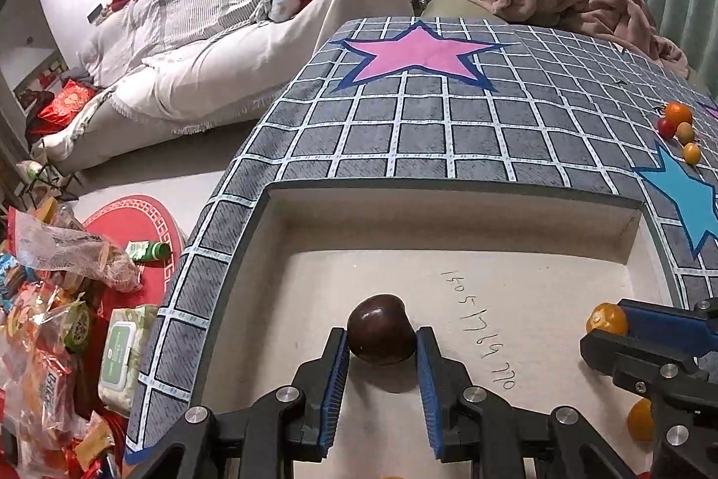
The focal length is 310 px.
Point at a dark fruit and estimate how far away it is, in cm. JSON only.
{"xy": [380, 336], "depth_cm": 11.0}
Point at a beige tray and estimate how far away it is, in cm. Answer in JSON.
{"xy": [532, 260], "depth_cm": 14.4}
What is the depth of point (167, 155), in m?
1.205
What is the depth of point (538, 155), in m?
0.188
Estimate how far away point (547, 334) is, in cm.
12.3
